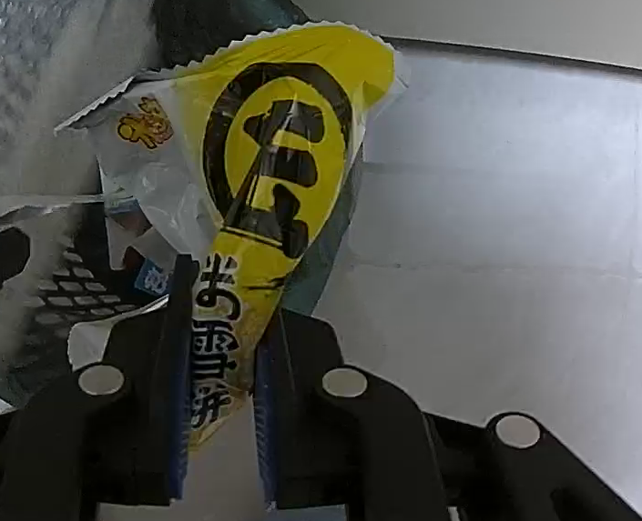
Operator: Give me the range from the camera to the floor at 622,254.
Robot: 52.3 centimeters.
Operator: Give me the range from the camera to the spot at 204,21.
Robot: 27.0 centimeters.
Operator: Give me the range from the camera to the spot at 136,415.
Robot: 7.5 centimeters.
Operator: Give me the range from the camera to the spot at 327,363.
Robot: 9.1 centimeters.
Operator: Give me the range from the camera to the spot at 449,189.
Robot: 51.7 centimeters.
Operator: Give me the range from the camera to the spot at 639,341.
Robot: 53.2 centimeters.
